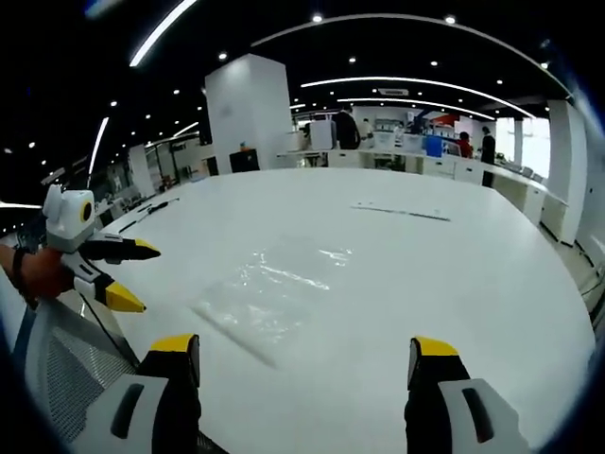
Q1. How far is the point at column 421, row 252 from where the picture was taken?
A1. Approximately 33.1 cm

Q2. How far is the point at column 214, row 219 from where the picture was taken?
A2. Approximately 58.6 cm

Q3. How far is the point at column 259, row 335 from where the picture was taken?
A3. Approximately 22.1 cm

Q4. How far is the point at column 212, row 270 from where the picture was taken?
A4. Approximately 35.1 cm

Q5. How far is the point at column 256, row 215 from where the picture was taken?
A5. Approximately 57.5 cm

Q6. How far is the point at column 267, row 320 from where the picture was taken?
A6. Approximately 24.2 cm

